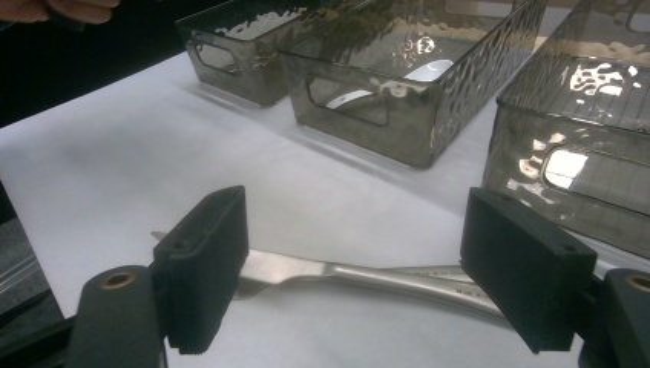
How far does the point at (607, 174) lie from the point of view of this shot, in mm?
171 millimeters

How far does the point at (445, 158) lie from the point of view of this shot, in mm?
274 millimeters

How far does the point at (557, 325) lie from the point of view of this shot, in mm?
70 millimeters

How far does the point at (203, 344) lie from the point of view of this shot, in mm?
70 millimeters

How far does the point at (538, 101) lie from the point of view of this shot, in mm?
288 millimeters

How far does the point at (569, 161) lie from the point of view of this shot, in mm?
180 millimeters

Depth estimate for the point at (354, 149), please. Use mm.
300 millimeters

